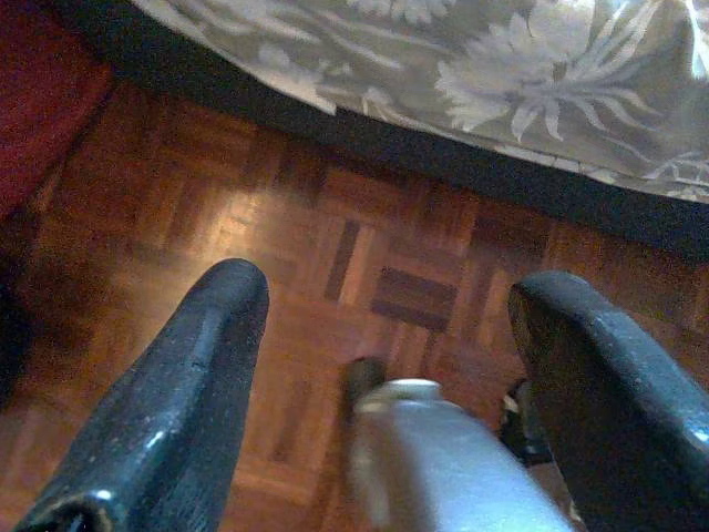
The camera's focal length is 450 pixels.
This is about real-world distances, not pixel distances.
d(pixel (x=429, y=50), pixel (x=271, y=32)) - 6.1 inches
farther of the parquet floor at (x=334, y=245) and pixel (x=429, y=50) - the parquet floor at (x=334, y=245)
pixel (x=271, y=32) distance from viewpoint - 17.0 inches
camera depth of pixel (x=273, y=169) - 27.3 inches
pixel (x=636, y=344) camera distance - 2.6 inches
